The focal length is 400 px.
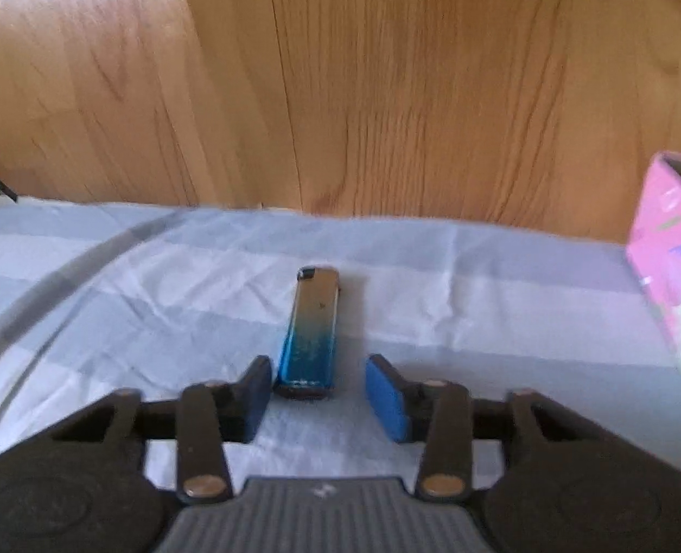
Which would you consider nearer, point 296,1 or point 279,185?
point 296,1

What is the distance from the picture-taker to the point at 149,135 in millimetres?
261

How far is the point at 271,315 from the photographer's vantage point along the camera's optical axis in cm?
19.5

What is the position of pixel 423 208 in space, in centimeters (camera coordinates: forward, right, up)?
(26.8, 5.6, 4.6)

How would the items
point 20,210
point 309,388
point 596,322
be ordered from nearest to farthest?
point 309,388
point 596,322
point 20,210

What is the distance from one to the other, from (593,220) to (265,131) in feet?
0.757

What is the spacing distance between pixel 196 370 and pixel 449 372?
0.109 meters

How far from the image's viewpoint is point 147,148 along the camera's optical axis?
26.9cm

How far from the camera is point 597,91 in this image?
0.623ft

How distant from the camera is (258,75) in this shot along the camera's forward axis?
22.2 cm

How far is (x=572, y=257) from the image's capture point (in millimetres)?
222

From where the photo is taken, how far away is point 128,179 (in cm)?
29.4

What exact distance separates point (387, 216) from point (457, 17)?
141 mm

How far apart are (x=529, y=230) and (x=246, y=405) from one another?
0.748 ft

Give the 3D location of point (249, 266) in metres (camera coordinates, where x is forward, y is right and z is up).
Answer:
(0.231, -0.053, 0.006)

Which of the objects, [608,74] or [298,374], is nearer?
[298,374]

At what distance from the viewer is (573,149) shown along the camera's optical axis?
218 mm

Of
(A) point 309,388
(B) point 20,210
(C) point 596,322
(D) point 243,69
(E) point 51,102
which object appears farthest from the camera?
(B) point 20,210

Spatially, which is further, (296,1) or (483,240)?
(483,240)

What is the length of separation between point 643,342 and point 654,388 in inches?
1.19

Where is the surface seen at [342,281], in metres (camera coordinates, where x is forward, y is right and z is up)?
(0.215, 0.001, -0.003)

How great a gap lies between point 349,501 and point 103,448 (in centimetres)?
4.4

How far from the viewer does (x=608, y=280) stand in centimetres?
20.2
